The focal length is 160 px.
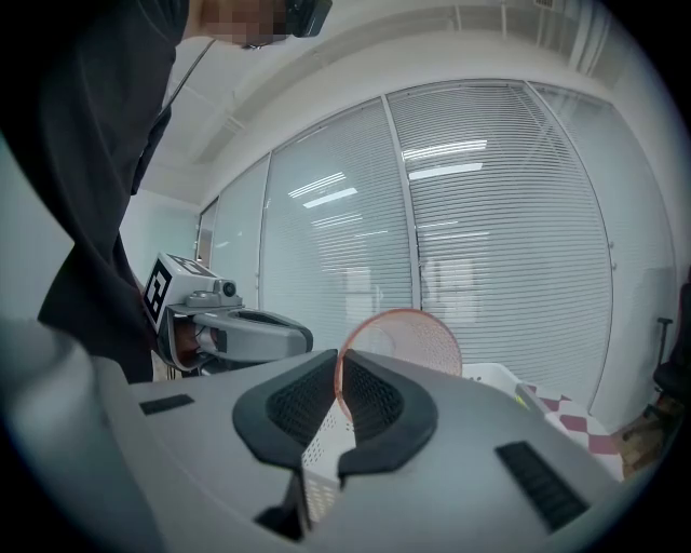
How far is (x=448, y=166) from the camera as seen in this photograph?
0.63 m

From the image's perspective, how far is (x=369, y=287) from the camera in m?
0.81

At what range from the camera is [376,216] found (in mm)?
804

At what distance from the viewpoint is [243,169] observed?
58.19 inches

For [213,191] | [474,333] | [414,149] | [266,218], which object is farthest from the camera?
[213,191]

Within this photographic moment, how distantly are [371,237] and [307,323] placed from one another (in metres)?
0.64

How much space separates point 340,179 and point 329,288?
66.2 cm

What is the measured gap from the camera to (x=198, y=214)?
6.894 feet

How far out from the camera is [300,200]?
105.7 centimetres

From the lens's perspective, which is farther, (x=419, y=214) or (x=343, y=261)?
(x=343, y=261)

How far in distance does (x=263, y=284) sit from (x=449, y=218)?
1.26 m

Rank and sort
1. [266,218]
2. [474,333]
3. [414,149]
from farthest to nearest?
[266,218], [414,149], [474,333]

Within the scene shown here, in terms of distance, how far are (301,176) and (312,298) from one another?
2.871ft

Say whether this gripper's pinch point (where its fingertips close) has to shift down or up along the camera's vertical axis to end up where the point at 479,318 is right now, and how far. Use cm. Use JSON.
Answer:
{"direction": "down", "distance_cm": 13.5}

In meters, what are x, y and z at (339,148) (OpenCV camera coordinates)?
(-0.030, -0.834, 0.935)

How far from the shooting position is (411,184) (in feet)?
2.35

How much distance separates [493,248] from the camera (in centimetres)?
54.1

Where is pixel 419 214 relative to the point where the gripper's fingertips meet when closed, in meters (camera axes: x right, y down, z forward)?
(0.358, -0.328, 0.591)

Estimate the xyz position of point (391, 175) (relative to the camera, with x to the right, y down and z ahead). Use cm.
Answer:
(25.0, -51.8, 77.1)

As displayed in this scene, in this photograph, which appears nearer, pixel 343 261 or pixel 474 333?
pixel 474 333

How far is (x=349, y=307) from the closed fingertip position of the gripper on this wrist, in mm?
757

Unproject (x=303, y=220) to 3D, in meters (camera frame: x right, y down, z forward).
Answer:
(-0.264, -0.346, 1.031)

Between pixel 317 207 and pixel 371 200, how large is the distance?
1.163ft

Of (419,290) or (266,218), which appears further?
(266,218)

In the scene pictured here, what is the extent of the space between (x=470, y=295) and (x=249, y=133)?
2810 millimetres

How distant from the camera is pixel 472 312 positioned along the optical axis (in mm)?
573

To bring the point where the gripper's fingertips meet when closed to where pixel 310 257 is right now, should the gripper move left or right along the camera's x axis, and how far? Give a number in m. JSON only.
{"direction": "left", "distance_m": 0.200}
